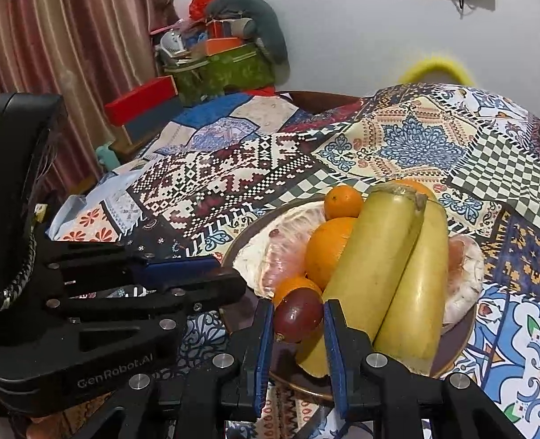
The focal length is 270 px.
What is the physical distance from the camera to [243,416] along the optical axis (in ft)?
0.196

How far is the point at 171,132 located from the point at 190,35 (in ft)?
3.367

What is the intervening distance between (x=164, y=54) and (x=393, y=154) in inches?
67.47

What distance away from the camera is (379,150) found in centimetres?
35.4

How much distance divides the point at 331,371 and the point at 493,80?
1398 mm

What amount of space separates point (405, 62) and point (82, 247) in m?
1.421

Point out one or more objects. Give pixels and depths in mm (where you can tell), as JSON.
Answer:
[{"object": "striped curtain", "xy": [37, 36]}, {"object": "stalks", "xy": [379, 268], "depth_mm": 123}]

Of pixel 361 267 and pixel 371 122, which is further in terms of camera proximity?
pixel 371 122

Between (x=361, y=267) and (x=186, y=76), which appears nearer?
(x=361, y=267)

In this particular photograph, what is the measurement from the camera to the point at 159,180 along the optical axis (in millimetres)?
376

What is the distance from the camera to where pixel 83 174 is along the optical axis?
4.784 ft

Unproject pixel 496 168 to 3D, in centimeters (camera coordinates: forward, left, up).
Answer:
(29.3, -32.1, 8.3)

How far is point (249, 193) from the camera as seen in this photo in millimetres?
301

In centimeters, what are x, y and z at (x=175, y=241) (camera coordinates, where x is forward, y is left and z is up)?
(25.5, 9.2, -2.0)

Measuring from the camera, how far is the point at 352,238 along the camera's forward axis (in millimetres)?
139

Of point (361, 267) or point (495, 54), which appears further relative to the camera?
point (495, 54)

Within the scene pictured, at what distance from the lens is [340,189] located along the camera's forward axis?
219 millimetres

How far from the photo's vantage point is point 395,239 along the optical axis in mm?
124
